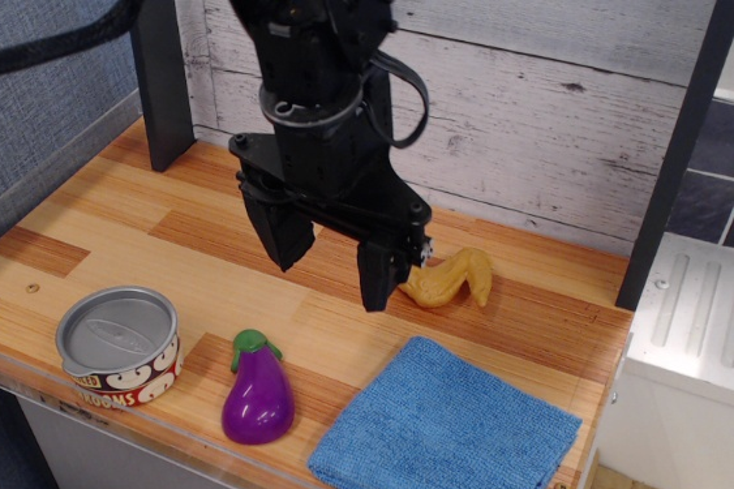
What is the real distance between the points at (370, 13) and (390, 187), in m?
0.073
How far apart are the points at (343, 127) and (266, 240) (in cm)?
9.0
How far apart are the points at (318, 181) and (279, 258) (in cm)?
7.3
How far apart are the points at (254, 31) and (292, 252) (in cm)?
13.5
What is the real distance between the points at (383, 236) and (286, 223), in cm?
6.5
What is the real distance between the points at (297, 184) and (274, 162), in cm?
1.9
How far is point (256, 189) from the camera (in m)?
0.360
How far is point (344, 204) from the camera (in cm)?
32.7
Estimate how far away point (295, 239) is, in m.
0.393
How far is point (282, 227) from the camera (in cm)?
37.8
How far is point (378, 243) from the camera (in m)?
0.331
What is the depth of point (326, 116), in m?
0.292
